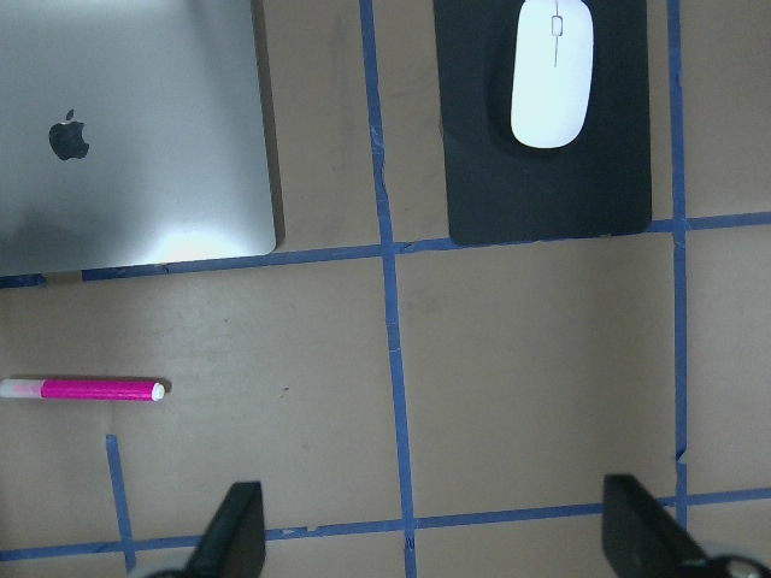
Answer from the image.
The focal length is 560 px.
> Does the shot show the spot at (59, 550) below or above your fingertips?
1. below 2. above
1
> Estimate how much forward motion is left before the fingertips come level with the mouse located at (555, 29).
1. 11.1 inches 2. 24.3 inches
1
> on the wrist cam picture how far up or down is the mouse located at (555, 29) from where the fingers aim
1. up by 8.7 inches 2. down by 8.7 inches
1
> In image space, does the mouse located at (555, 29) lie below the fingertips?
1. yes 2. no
2
